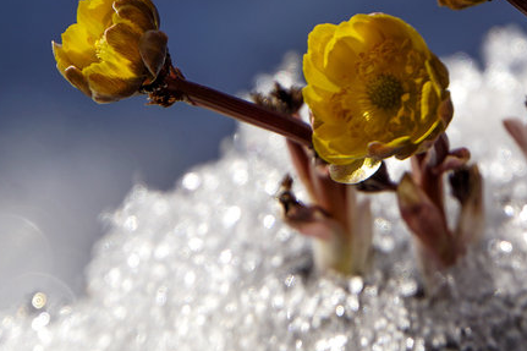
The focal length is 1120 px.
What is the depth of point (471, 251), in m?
0.227
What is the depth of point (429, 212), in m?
0.214
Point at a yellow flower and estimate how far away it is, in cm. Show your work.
Pixel: (372, 93)
Edge pixels: (369, 15), (374, 171)
Size in the image = sqrt((374 - 369)^2 + (171 - 15)^2) = 156 px
True size: about 2.5 cm
Depth = focal length * true size / size in the image = 1120 * 2.5 / 156 = 17.9 cm
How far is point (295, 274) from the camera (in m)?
0.242
